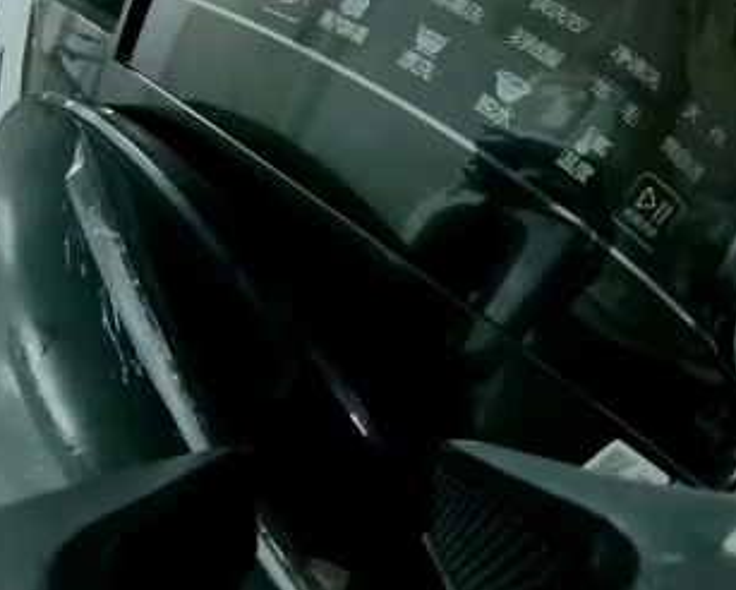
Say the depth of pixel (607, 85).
8.1cm
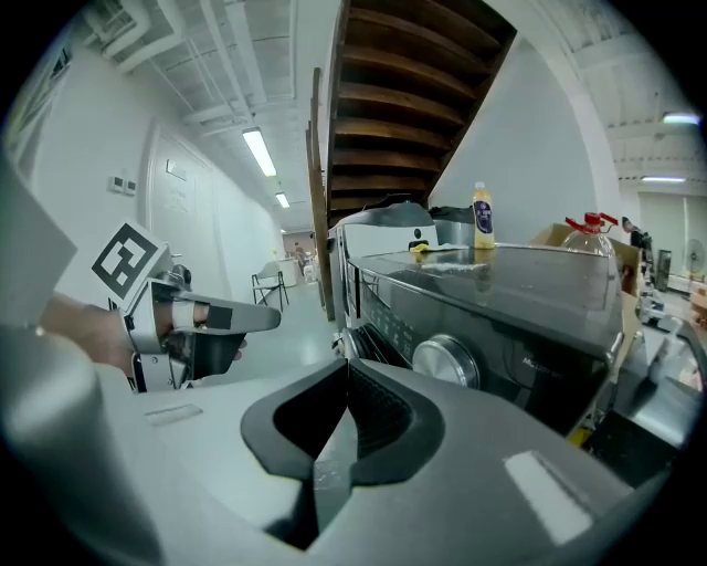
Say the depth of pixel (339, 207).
162.8cm
